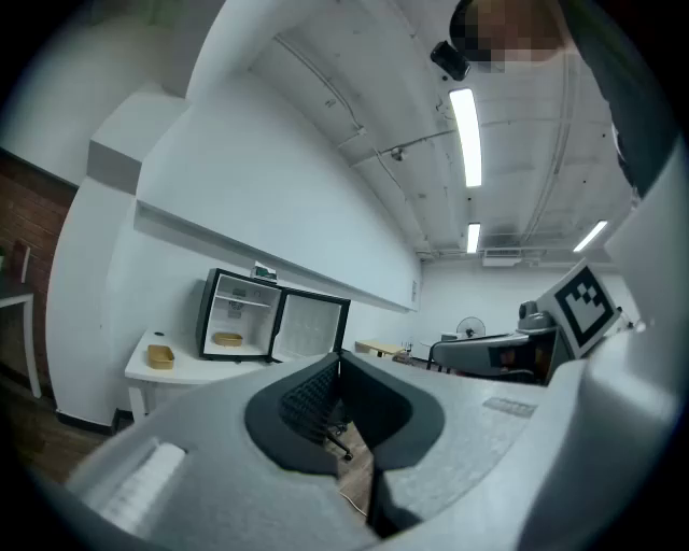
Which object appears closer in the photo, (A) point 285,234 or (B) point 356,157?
(A) point 285,234

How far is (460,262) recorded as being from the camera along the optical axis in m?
4.214

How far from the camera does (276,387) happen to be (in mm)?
62

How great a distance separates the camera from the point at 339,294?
2.027 meters

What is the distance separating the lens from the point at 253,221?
1.064 metres

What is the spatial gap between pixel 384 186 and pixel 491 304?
406.7cm

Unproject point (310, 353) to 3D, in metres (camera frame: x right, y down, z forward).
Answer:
(-0.182, 0.441, 0.836)

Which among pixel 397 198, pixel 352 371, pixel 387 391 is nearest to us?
pixel 387 391

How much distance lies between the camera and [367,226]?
7.584 ft

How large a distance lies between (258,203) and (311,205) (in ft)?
1.789

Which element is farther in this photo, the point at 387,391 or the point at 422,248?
the point at 422,248

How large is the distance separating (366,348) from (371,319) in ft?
1.646

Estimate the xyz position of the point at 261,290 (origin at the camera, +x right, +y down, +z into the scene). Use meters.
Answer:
(-0.583, 0.114, 1.073)

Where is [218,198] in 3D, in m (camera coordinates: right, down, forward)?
(-0.825, -0.497, 0.855)

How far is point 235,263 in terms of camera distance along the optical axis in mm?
1103

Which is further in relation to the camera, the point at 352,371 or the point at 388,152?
the point at 388,152

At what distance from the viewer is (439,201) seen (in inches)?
102.59

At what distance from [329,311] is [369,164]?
6.975ft

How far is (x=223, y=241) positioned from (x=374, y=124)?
194.2 centimetres

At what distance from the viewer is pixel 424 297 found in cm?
454.7

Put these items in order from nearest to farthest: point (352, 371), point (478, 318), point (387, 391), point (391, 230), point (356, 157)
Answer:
point (387, 391)
point (352, 371)
point (356, 157)
point (391, 230)
point (478, 318)

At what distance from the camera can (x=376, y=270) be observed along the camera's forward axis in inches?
99.37

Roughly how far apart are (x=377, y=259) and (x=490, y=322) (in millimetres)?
3684
